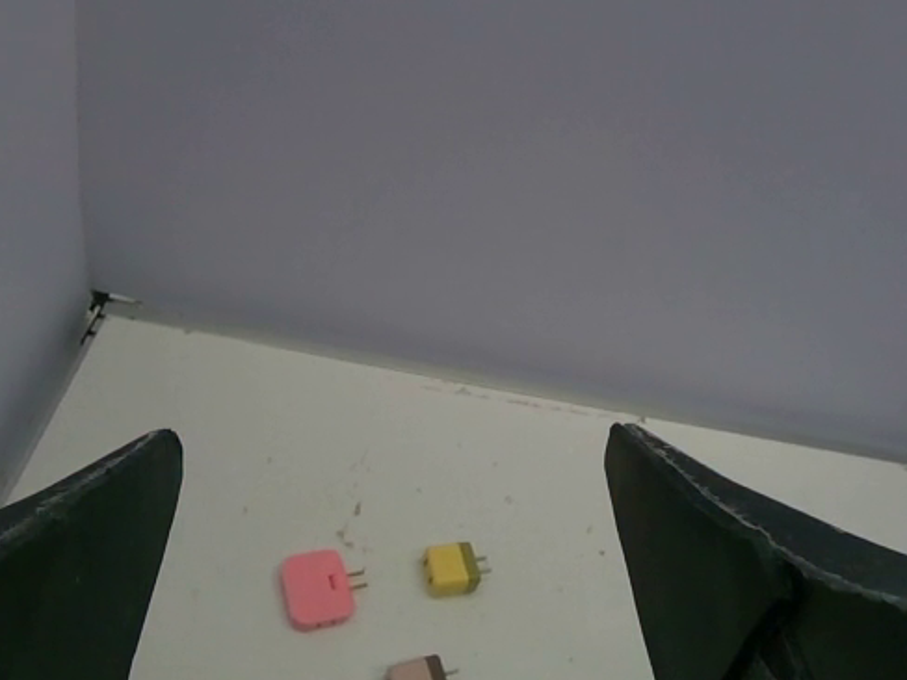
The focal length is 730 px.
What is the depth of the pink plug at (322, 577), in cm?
63.4
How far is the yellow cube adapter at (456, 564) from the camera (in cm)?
63.4
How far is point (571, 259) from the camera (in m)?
0.810
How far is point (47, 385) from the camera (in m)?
0.742
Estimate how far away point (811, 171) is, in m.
0.732
